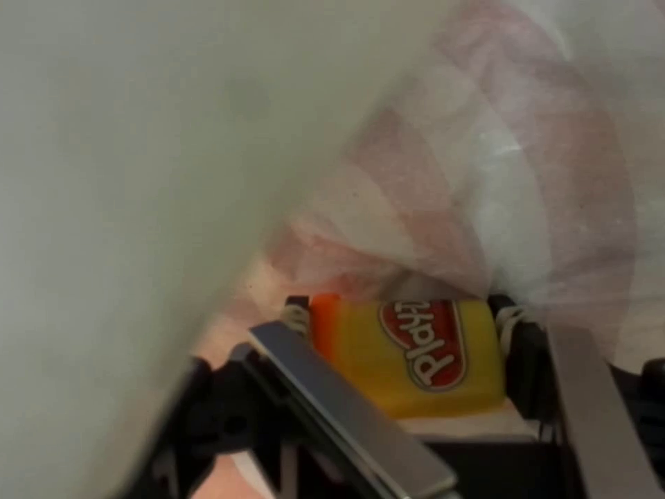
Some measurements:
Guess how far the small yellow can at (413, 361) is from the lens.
13.7 centimetres.
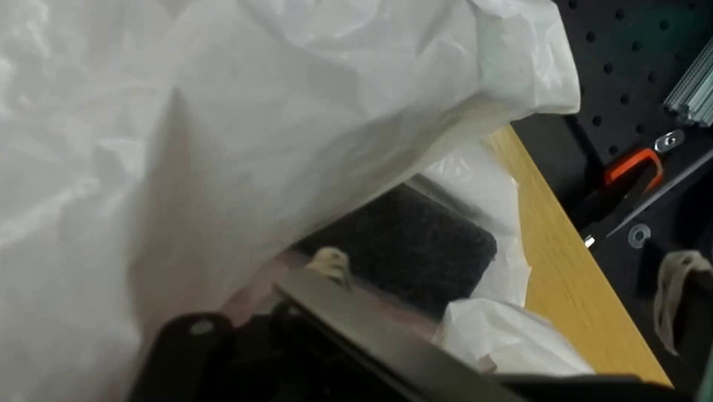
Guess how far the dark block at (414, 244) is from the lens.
25.5 centimetres.
